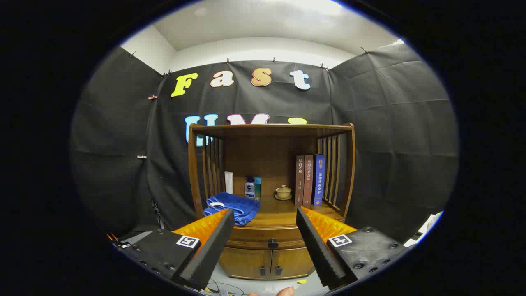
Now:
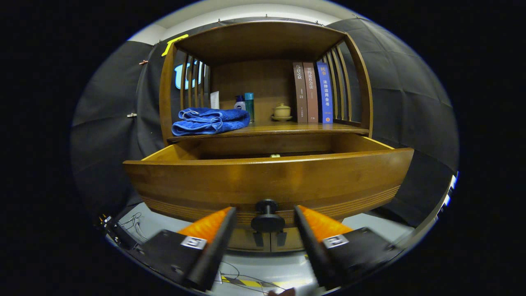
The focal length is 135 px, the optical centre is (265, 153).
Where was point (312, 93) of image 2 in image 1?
[309, 183]
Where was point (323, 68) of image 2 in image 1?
[320, 161]
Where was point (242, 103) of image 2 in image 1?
[252, 184]
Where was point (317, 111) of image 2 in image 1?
[310, 196]
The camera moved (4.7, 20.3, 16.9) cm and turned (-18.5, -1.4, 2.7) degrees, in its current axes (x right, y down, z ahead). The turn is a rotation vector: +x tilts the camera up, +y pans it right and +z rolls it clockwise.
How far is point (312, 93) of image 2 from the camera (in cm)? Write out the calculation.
Match in image 1: (309, 183)
Lens distortion: too large to triangulate
Depth by eye ~ 41.0 cm
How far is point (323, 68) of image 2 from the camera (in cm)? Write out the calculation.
Match in image 1: (320, 161)
Lens distortion: too large to triangulate
Depth by eye ~ 35.5 cm
